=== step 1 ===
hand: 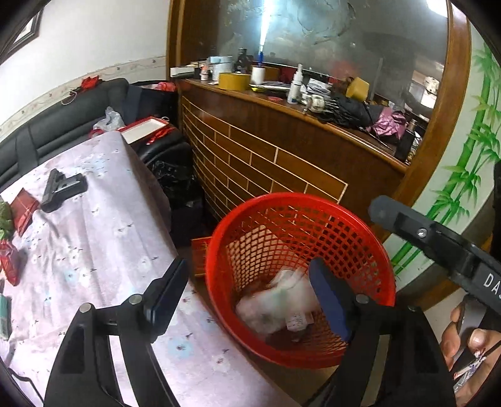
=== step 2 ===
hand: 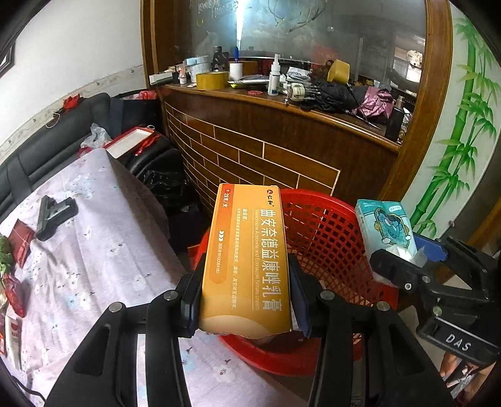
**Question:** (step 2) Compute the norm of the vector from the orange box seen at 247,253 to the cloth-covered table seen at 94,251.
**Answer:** The cloth-covered table seen at 94,251 lies at a distance from the orange box seen at 247,253 of about 24.4 cm.

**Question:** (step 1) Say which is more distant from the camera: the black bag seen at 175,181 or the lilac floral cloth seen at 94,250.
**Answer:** For the black bag seen at 175,181 versus the lilac floral cloth seen at 94,250, the deeper object is the black bag.

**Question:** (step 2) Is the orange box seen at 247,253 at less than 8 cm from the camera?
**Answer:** no

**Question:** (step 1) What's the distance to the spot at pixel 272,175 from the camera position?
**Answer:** The depth of the spot at pixel 272,175 is 55.6 cm.

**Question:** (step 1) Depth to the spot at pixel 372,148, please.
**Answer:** The spot at pixel 372,148 lies at roughly 31.4 cm from the camera.

